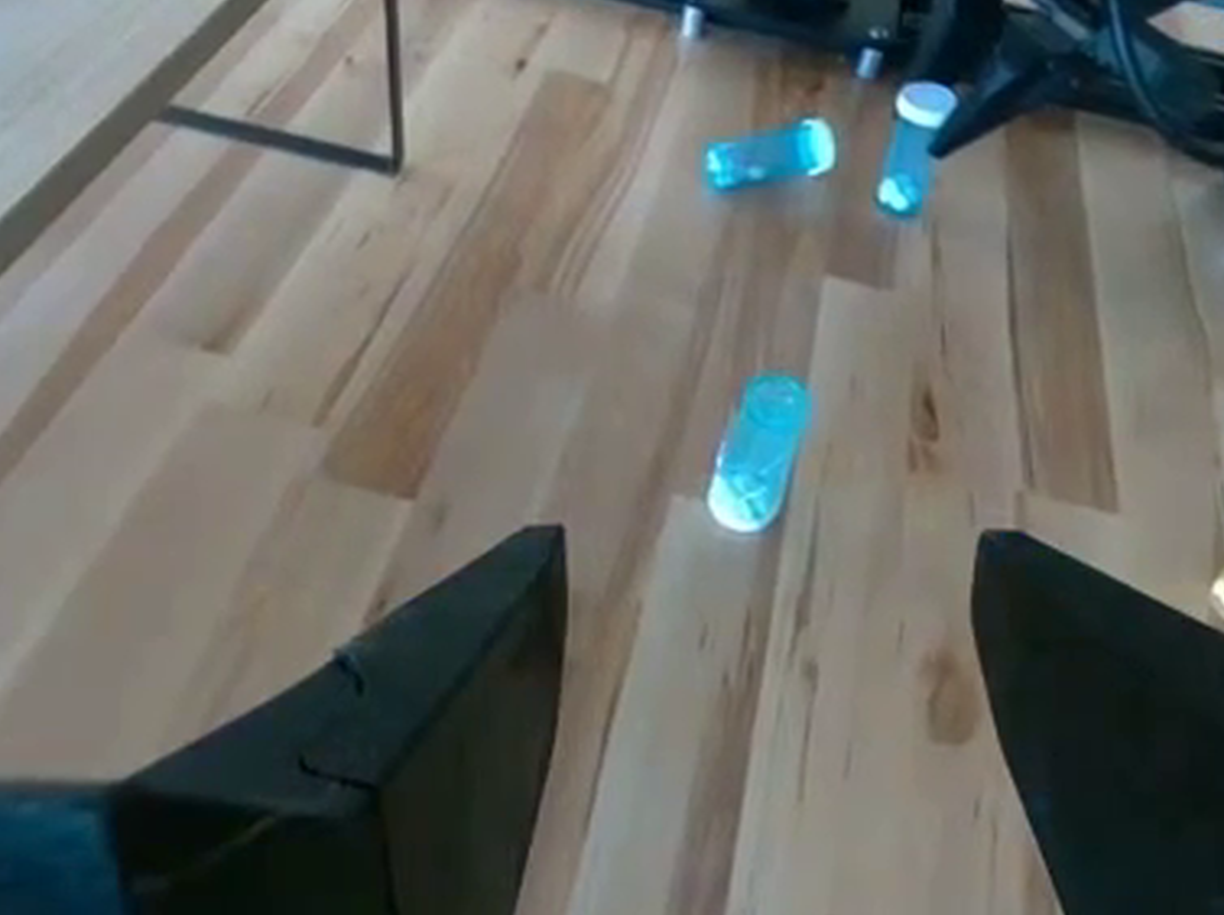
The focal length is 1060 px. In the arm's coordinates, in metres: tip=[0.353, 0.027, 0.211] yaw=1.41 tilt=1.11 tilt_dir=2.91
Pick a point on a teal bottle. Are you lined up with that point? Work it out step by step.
Teal bottle: pixel (758, 449)
Spot straight below the gripper: below the picture
Offset right in the picture ≈ 0.037 m
Offset up in the picture ≈ 0.172 m
Picture right, in the arm's axes = (cos(yaw), sin(yaw)) = (cos(1.41), sin(1.41)) = (0.160, 0.987)
Picture up, in the arm's axes = (-sin(yaw), cos(yaw)) = (-0.987, 0.160)
Move = offset right × picture right + offset up × picture up = 0.037 × (0.160, 0.987) + 0.172 × (-0.987, 0.160) = (-0.164, 0.064) m
Goal = tip + move = (0.353, 0.027) + (-0.164, 0.064) = (0.189, 0.091) m
Distance to move = √((-0.164)² + 0.064²) = 0.176 m
Lined up (within 0.02 m)? 0.176 ≥ 0.02, so no
